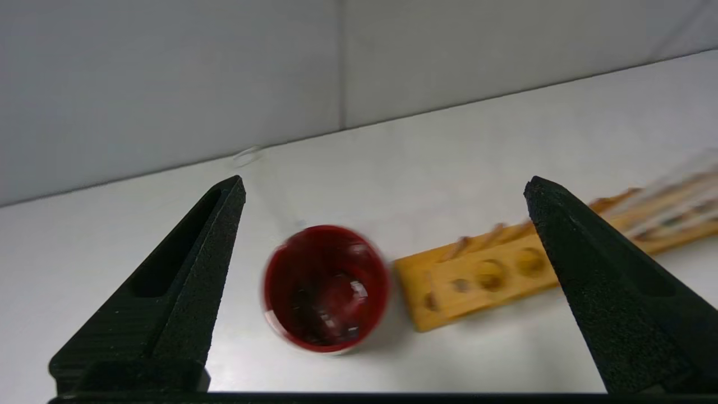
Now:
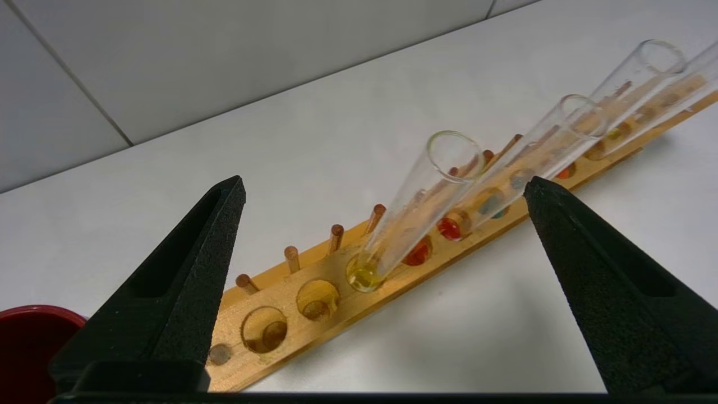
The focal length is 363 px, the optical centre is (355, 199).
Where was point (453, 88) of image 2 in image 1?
[611, 120]
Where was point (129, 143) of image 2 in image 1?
[342, 128]
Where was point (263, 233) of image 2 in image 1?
[444, 215]
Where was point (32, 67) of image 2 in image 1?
[323, 63]
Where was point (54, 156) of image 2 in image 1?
[294, 129]
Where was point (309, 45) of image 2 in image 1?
[499, 68]
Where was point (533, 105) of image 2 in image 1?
[690, 146]
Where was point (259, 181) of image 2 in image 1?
[441, 173]
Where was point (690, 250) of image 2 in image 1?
out of view
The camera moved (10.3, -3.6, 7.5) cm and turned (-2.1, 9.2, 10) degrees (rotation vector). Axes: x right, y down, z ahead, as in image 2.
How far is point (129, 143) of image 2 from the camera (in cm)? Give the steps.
Same point in image 1: (342, 128)
Lens distortion: small
Corrected for the turn = (342, 128) rotated by (2.1, -9.2, -10) degrees = (269, 121)
Disparity in x = 269 - 129 = 140 px
Pixels from centre = 269 - 355 = -86 px
Depth = (focal length * move right - pixels from centre * move ahead) / disparity = (363 * 10.3 - (-86) * 7.5) / 140 = (3738.9 - (-645)) / 140 = 4383.9 / 140 = 31.3 cm
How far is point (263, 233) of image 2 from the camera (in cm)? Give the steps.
Same point in image 1: (444, 215)
Lens distortion: small
Corrected for the turn = (444, 215) rotated by (2.1, -9.2, -10) degrees = (385, 191)
Disparity in x = 385 - 263 = 122 px
Pixels from centre = 385 - 355 = 30 px
Depth = (focal length * move right - pixels from centre * move ahead) / disparity = (363 * 10.3 - 30 * 7.5) / 122 = (3738.9 - 225) / 122 = 3513.9 / 122 = 28.8 cm
